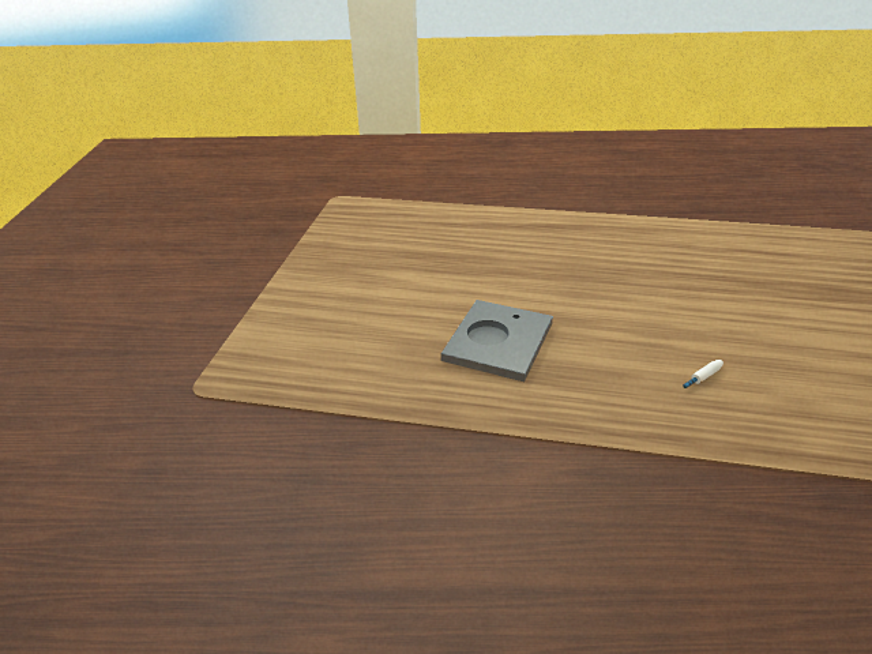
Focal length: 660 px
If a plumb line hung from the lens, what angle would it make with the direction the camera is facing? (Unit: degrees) around 54 deg
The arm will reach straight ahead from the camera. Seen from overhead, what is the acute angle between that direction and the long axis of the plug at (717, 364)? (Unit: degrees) around 54 deg
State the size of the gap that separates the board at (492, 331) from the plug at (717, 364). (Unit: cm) around 11.2cm
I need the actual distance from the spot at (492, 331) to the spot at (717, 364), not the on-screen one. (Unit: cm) around 17.7cm
